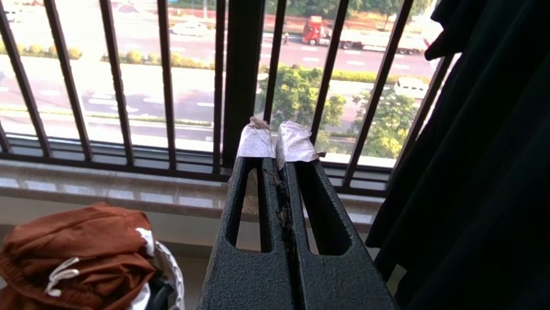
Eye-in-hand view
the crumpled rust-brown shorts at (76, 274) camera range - 68.5 cm
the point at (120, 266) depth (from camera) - 72.8 cm
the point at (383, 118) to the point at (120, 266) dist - 74.5 cm
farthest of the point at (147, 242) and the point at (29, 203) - The point at (29, 203)
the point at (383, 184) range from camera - 119.6 cm
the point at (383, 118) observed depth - 107.1 cm
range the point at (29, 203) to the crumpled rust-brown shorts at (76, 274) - 63.9 cm
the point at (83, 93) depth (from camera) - 99.2 cm
